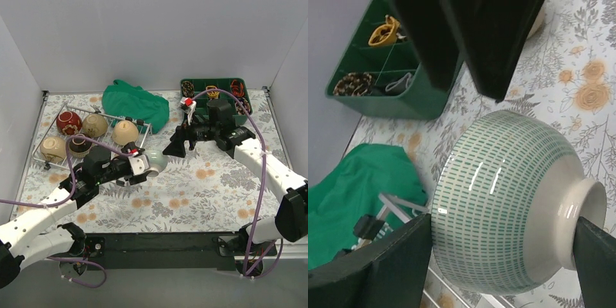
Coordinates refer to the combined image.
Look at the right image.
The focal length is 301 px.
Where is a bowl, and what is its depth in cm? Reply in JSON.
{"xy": [504, 203], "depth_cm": 13.2}
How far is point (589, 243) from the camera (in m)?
0.120
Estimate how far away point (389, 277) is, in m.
0.094
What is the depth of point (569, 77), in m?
0.418
